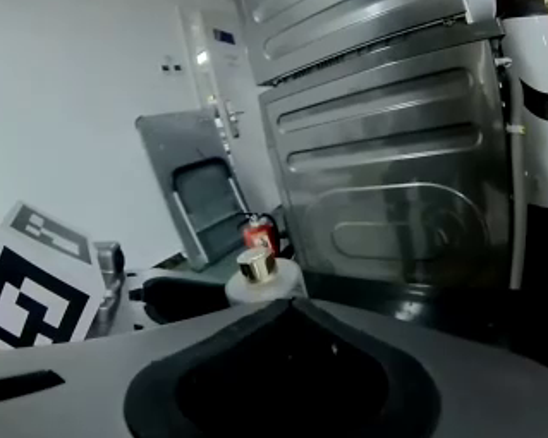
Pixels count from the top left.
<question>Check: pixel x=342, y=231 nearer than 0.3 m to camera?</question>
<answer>no</answer>
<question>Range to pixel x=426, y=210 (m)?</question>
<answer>Looks like 0.441 m.</answer>
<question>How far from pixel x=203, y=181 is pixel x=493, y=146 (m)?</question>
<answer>It comes to 1.710 m.</answer>
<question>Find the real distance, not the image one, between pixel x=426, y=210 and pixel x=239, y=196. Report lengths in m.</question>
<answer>~1.664 m</answer>
